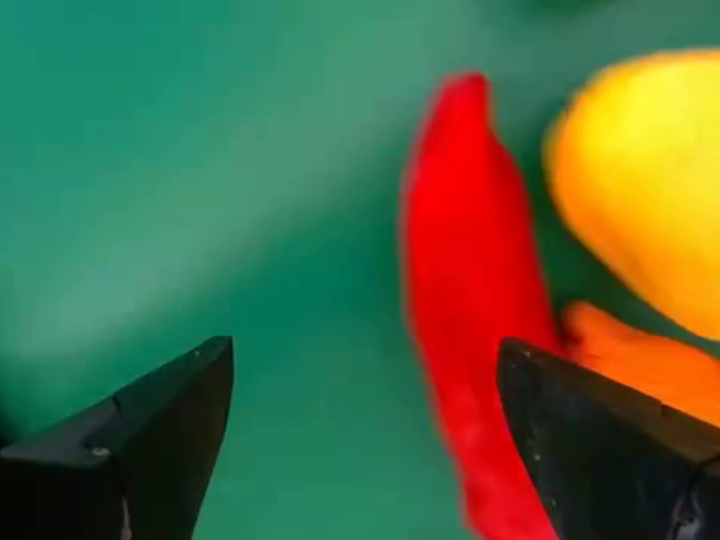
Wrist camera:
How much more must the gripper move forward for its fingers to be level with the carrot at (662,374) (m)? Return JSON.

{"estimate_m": 0.008}

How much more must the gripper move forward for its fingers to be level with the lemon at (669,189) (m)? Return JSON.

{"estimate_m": 0.006}

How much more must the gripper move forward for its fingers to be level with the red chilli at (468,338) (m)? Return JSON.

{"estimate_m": 0.010}

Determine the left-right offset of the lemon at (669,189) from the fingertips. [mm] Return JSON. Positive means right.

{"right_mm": 67}

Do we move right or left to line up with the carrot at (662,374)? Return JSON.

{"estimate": "right"}

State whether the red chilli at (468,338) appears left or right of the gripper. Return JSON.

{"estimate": "right"}

